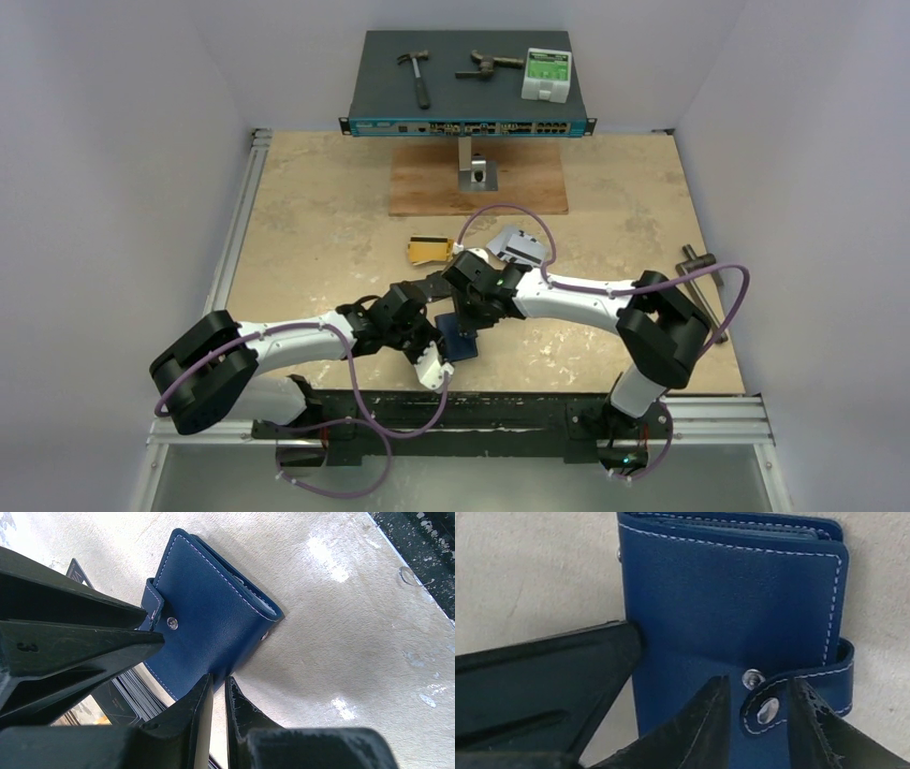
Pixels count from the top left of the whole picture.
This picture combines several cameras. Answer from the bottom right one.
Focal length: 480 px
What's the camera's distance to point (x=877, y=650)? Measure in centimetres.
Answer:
15.9 centimetres
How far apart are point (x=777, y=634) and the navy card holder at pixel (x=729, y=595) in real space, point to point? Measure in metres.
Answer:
0.020 metres
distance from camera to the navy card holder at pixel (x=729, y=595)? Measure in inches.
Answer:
5.9 inches
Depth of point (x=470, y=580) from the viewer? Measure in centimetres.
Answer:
21.2 centimetres
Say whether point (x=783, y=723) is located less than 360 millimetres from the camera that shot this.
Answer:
yep
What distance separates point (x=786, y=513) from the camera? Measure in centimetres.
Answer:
14.7 centimetres
